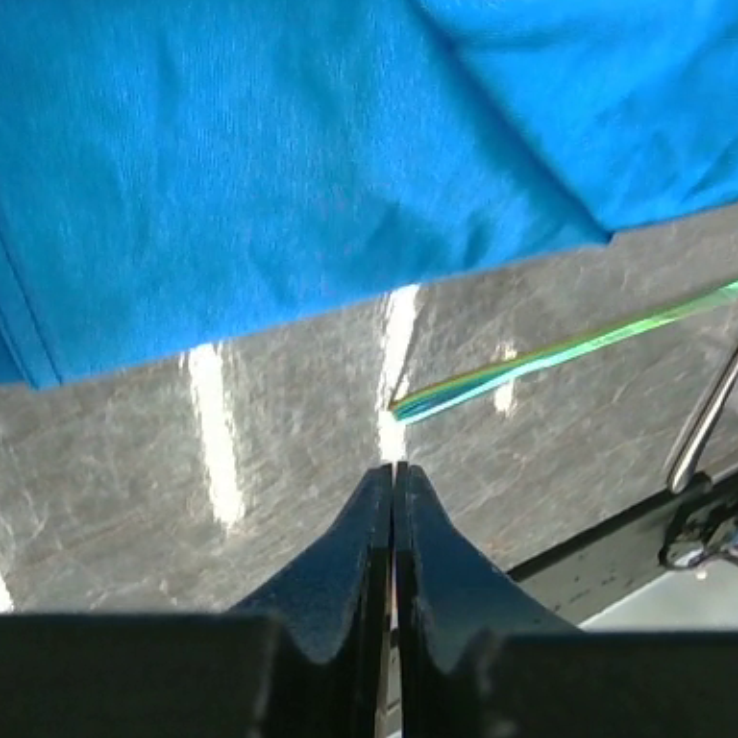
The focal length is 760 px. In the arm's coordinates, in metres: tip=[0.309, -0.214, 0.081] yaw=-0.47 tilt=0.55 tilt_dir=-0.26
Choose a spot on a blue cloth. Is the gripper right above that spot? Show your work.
Blue cloth: at (148, 152)
Spot straight below the gripper: (276, 326)
Offset right in the picture ≈ -0.021 m
Offset up in the picture ≈ 0.054 m
Picture right, in the arm's axes = (cos(yaw), sin(yaw)) = (cos(-0.47), sin(-0.47)) = (0.892, -0.453)
Picture up, in the arm's axes = (-sin(yaw), cos(yaw)) = (0.453, 0.892)
Move = offset right × picture right + offset up × picture up = -0.021 × (0.892, -0.453) + 0.054 × (0.453, 0.892) = (0.006, 0.058) m
Goal = tip + move = (0.309, -0.214) + (0.006, 0.058) = (0.315, -0.156) m
Distance to move = √(0.006² + 0.058²) = 0.058 m
Lined up (within 0.02 m)? 0.058 ≥ 0.02, so no
